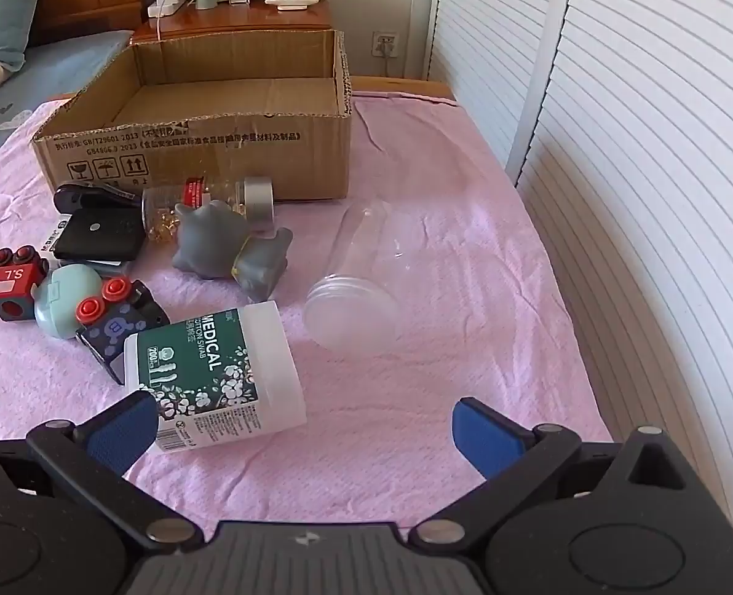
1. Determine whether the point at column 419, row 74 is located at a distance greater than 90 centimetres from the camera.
yes
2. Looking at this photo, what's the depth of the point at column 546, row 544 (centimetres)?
5.3 centimetres
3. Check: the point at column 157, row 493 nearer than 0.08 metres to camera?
no
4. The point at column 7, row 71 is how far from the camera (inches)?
28.2 inches
